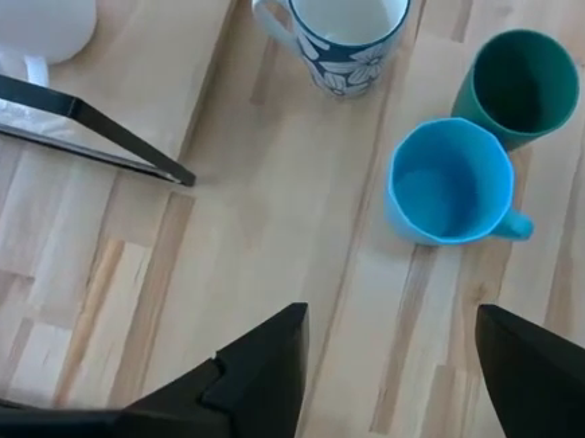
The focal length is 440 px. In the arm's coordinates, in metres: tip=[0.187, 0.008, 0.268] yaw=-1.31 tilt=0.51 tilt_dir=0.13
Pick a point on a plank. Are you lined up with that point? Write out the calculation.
Plank: pixel (143, 74)
Where the gripper would land: (344, 315)
Gap right in the picture ~ -0.163 m
Gap up in the picture ~ 0.187 m
Picture right, in the arm's axes = (cos(yaw), sin(yaw)) = (cos(-1.31), sin(-1.31)) = (0.258, -0.966)
Picture up, in the arm's axes = (-sin(yaw), cos(yaw)) = (0.966, 0.258)
Move = gap right * picture right + gap up * picture up = -0.163 * (0.258, -0.966) + 0.187 * (0.966, 0.258) = (0.139, 0.206) m
Target = tip + move = (0.187, 0.008) + (0.139, 0.206) = (0.326, 0.214) m
Length of the move = sqrt(0.139**2 + 0.206**2) = 0.249 m
Lined up (within 0.02 m)? 0.249 >= 0.02, so no
